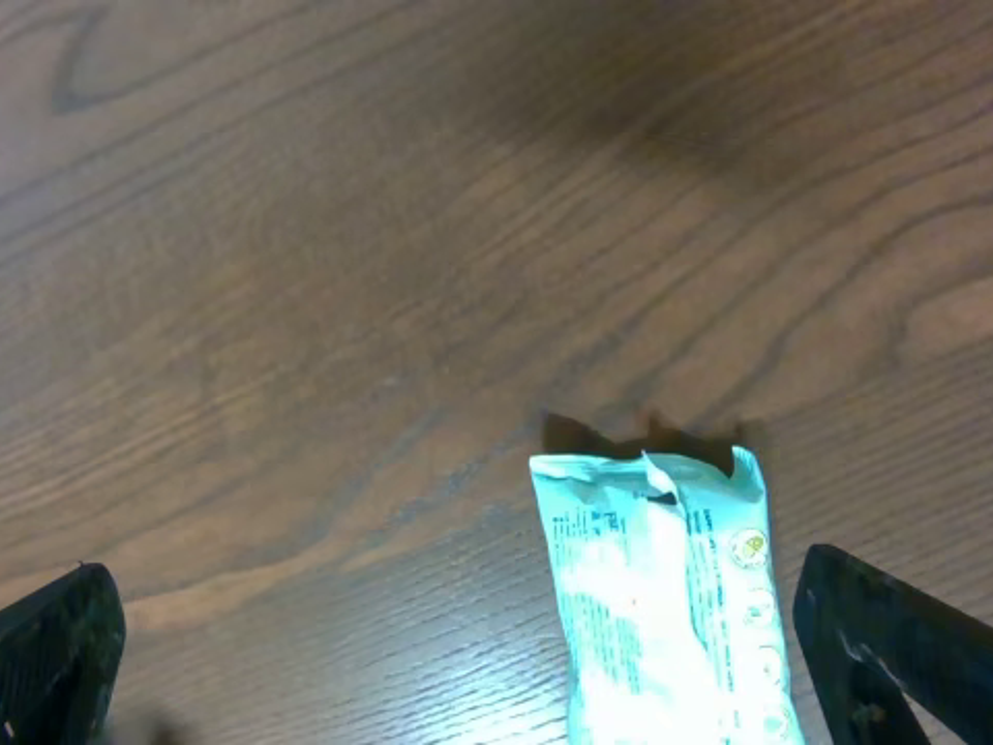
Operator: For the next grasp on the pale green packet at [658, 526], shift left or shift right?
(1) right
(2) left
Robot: 1
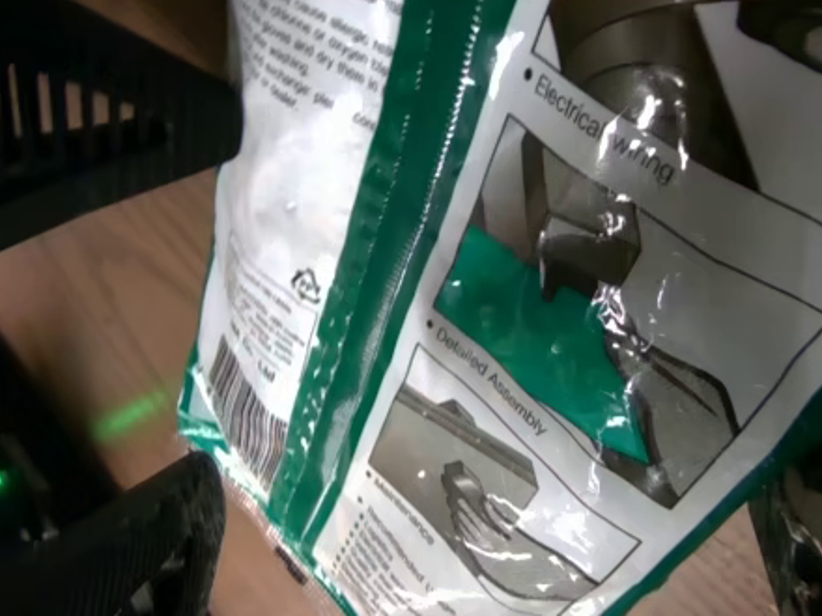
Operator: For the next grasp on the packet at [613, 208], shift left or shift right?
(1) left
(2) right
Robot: 2
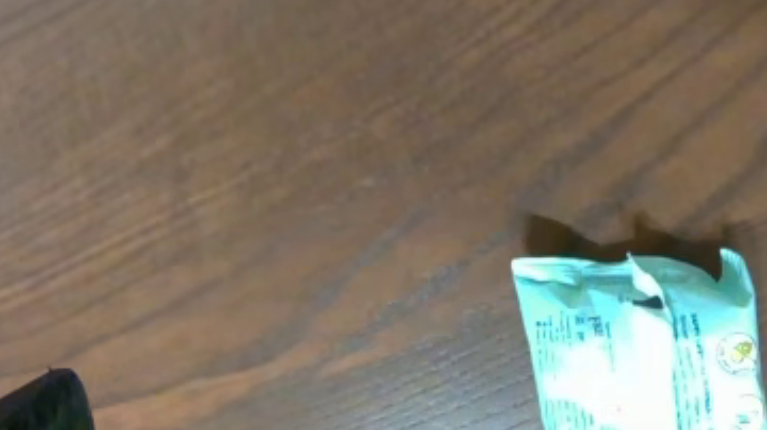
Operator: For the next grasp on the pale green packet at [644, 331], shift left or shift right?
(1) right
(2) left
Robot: 1
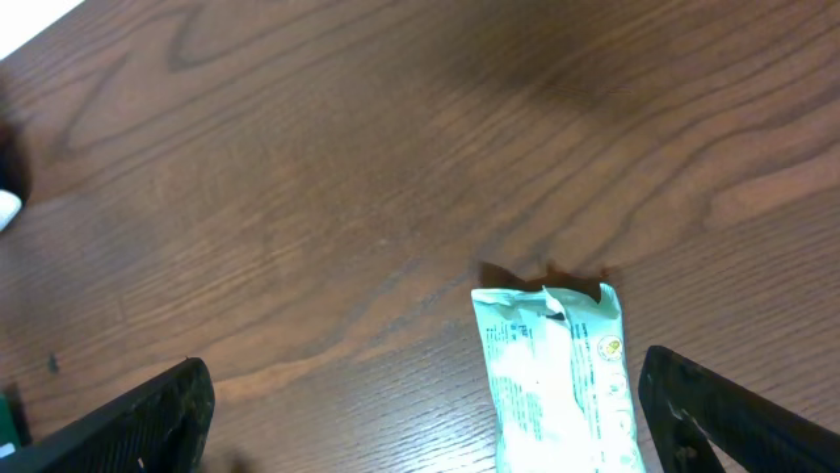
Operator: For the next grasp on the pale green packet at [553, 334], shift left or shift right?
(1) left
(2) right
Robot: 2
